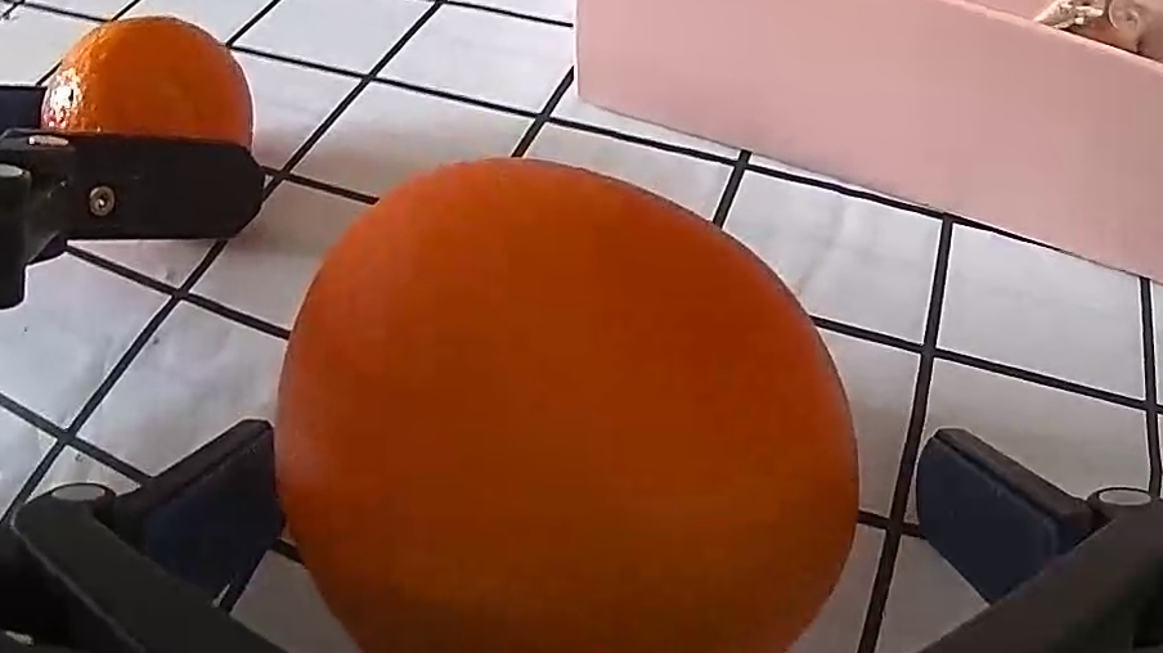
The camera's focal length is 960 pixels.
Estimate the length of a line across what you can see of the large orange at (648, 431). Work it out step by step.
True size ≈ 6.7 cm
Edge pixels: (277, 431), (852, 431)
Size in pixels = 852 − 277 = 575 px
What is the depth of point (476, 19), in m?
0.258
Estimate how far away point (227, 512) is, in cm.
10.4
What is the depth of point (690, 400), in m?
0.101
